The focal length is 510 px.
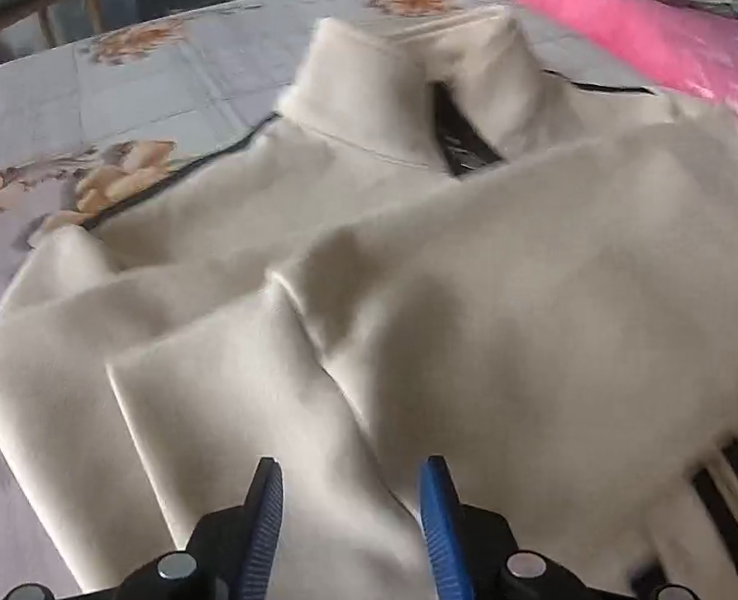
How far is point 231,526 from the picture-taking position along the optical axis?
8.4 centimetres

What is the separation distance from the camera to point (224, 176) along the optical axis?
0.770 feet

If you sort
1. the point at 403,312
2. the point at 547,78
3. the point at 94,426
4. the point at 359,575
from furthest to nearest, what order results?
the point at 547,78
the point at 403,312
the point at 94,426
the point at 359,575

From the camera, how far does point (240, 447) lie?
143 millimetres

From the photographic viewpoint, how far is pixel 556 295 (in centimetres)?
20.6

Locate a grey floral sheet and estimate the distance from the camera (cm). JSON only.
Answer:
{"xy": [83, 103], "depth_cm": 31.8}

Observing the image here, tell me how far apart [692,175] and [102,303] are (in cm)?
32.0

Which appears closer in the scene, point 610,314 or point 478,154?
point 610,314

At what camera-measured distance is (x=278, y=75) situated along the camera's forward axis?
1.116 ft

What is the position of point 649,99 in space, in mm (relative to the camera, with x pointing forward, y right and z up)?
(334, 219, 162)

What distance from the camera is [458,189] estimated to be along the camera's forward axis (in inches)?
8.89

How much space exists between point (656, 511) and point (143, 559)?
17.3 centimetres

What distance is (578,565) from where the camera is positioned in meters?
0.135

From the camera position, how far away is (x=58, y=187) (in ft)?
0.830

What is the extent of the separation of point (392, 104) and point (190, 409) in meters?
0.177

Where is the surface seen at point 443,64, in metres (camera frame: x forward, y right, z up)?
(0.283, 0.045, 0.143)

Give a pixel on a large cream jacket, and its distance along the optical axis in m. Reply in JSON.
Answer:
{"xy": [514, 300], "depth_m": 0.204}

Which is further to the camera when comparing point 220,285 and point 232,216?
point 232,216

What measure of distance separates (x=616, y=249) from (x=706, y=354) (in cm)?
6.8
